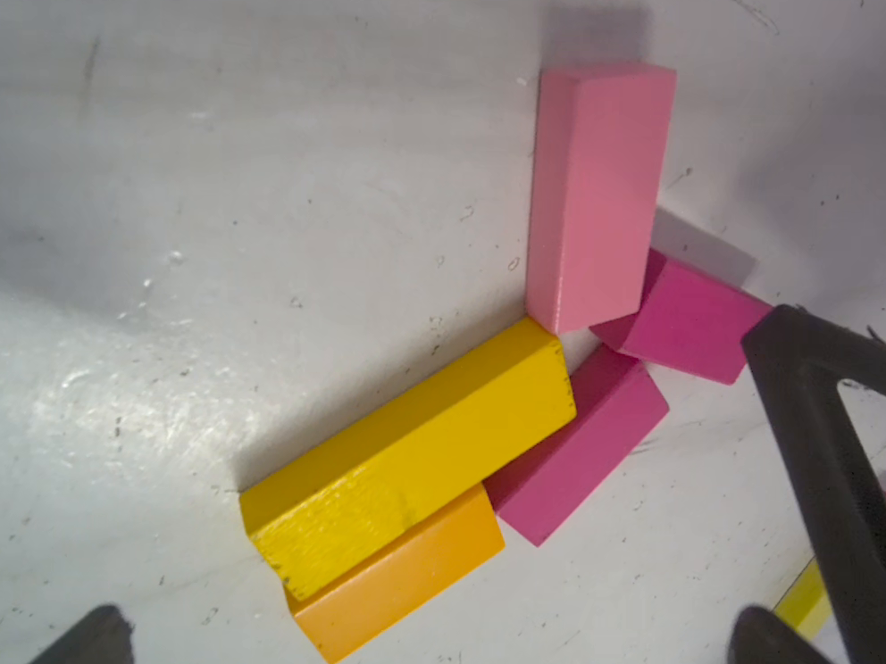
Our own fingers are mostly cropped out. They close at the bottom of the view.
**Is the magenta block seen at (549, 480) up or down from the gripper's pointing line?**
down

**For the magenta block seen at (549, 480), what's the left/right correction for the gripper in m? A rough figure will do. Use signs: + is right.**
+0.03

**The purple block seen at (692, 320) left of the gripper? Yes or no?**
No

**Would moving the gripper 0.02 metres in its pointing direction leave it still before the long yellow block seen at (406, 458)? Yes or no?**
Yes

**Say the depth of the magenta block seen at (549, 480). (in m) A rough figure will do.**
0.18

